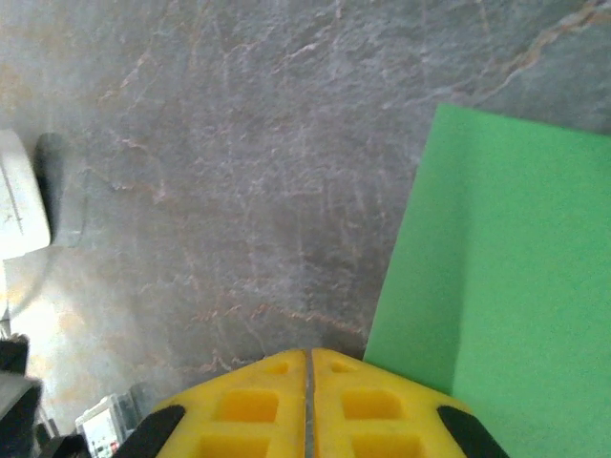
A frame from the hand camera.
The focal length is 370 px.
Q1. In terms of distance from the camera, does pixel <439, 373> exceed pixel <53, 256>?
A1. No.

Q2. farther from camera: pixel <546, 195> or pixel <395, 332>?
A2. pixel <395, 332>

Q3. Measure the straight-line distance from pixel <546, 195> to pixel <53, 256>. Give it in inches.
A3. 12.5

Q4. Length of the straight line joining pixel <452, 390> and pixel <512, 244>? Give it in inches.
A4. 1.2

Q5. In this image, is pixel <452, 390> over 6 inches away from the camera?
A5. No.

